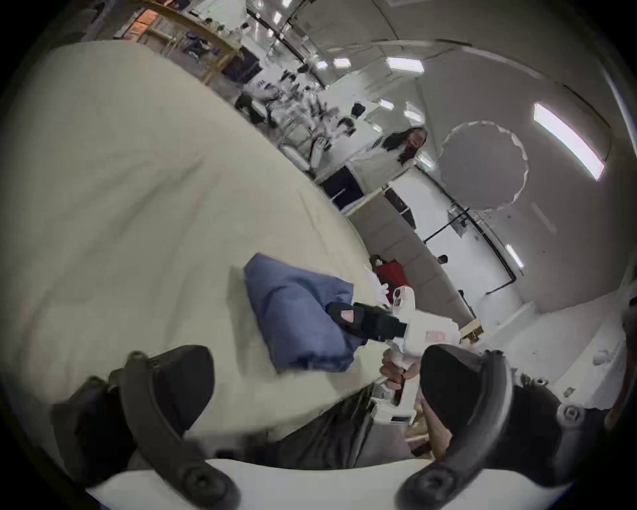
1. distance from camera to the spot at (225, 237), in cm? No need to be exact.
Roughly 23 centimetres
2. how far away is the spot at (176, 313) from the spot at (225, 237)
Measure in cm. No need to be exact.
Roughly 13 centimetres
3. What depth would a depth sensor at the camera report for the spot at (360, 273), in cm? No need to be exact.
Roughly 68 centimetres
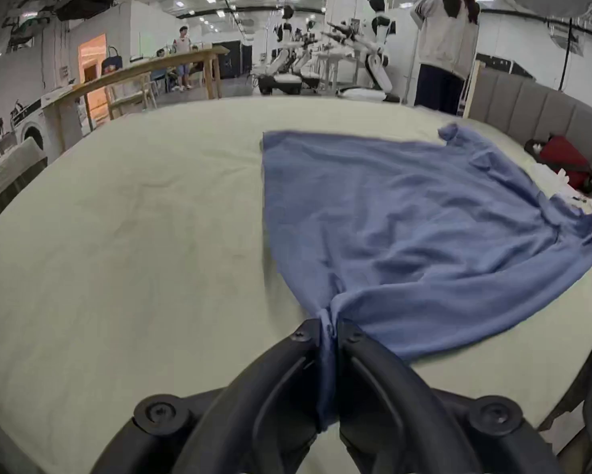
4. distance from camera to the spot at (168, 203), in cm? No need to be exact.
Roughly 24 centimetres
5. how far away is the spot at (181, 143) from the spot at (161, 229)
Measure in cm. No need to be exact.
Roughly 24 centimetres
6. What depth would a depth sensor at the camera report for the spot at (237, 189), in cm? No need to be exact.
Roughly 27 centimetres
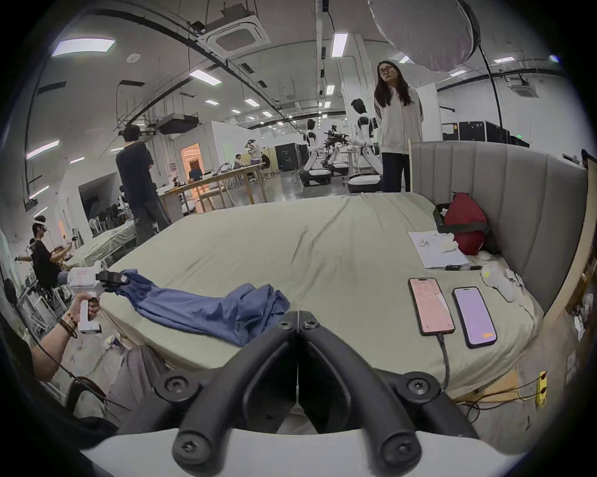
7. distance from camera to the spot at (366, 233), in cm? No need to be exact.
Roughly 61 centimetres
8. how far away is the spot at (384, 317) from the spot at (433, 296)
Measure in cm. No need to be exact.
Roughly 13 centimetres
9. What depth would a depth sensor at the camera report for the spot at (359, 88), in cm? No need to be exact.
Roughly 409 centimetres
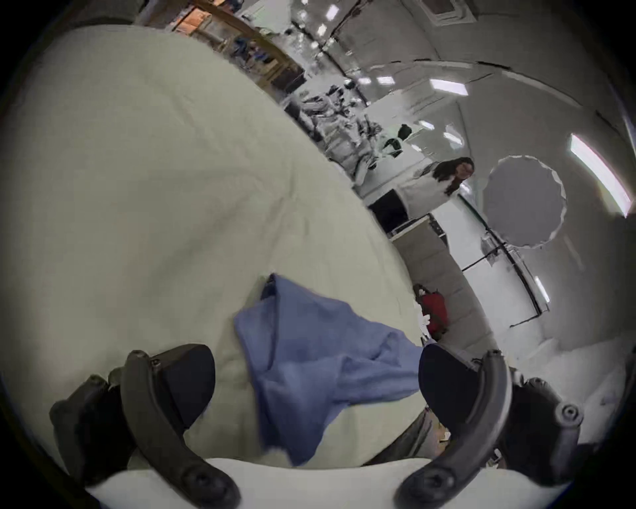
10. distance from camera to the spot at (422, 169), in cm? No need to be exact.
Roughly 151 centimetres
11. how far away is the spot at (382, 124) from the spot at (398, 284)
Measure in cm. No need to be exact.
Roughly 593 centimetres
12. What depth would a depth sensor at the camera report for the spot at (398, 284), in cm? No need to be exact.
Roughly 69 centimetres
